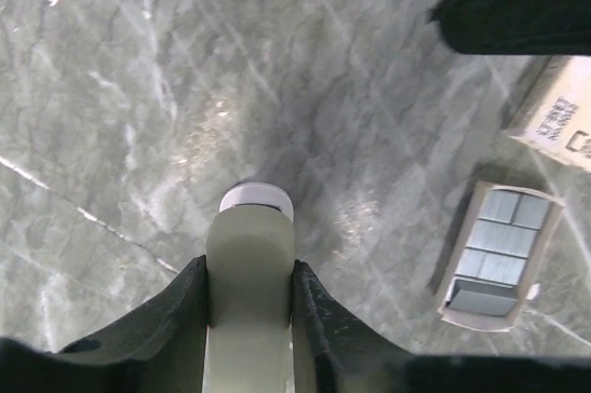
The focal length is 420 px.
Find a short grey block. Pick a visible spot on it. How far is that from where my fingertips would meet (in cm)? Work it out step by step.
Where the fingertips would meet: pixel (255, 269), depth ≈ 14.9 cm
Short grey block: pixel (473, 297), depth ≈ 17.4 cm
Forward = object depth - fingertip depth = 17.4 - 14.9 = 2.5 cm
Right of the fingertips ≈ 8.9 cm
Down from the fingertips ≈ 1.5 cm
Distance = √(forward² + right² + down²) = √(2.5² + 8.9² + 1.5²) = 9.4 cm
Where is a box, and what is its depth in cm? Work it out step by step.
Pixel: (509, 224)
Edge pixels: (471, 328), (523, 187)
Span in pixels = √((523 - 471)² + (328 - 187)²) = 150 px
Physical span ≈ 6.1 cm
Distance = focal length × physical span / span in pixels = 420 × 6.1 / 150 = 17.1 cm
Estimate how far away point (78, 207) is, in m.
0.182
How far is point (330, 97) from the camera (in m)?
0.162
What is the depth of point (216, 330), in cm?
14.0
